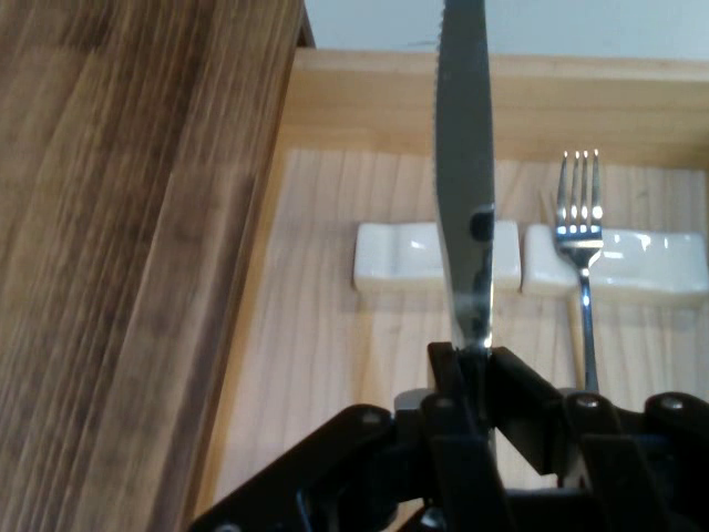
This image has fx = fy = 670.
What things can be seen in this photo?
A knife, a fork, two glossy white rests, a light wooden tray or drawer, a darker wooden surface and a black gripper are in view.
The knife at (x=466, y=178) and the fork at (x=582, y=212): distance? Use a full sentence.
The real-world distance between the knife at (x=466, y=178) and the fork at (x=582, y=212) is approximately 288 mm.
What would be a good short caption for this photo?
Gripper holding a knife over a wooden tray
Judging from the image, how far is the spot at pixel (x=482, y=470) from the spot at pixel (x=160, y=454)? Use a full sentence.
The spot at pixel (x=160, y=454) lies at a distance from the spot at pixel (x=482, y=470) of about 236 mm.
Could you check if the spot at pixel (x=482, y=470) is closer to the camera than 70 mm? Reply YES or NO.
NO
Next: the fork at (x=582, y=212) or the knife at (x=466, y=178), which is closer to the camera? Use a full sentence.
When the fork at (x=582, y=212) and the knife at (x=466, y=178) are compared by distance to the camera, the closer is the knife.
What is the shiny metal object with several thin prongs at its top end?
It is a fork.
